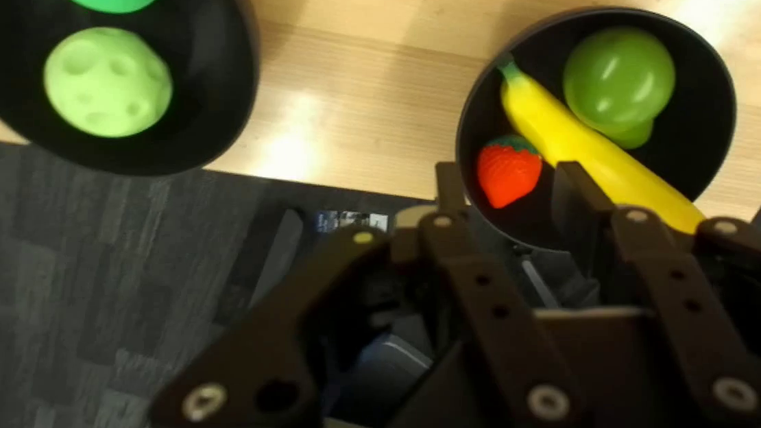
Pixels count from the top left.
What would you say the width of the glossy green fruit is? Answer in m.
0.068
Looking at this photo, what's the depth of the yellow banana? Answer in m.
0.316
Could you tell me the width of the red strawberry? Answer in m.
0.045
